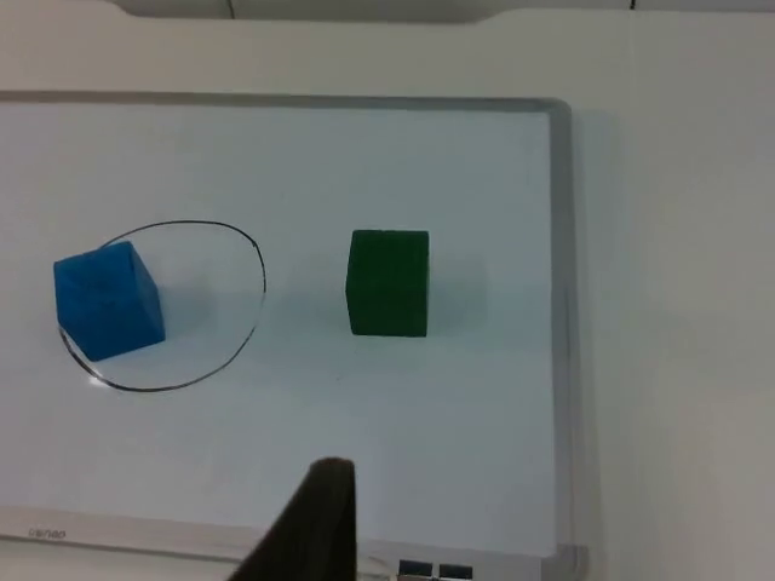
Prompt: Which of the green cube located at <390, 282> or the blue cube located at <108, 300> would come nearer the other if slid rightward in the camera's view?
Response: The blue cube

Prompt: Is the blue cube located at <108, 300> closest to the right or left edge of the photo?
Response: Left

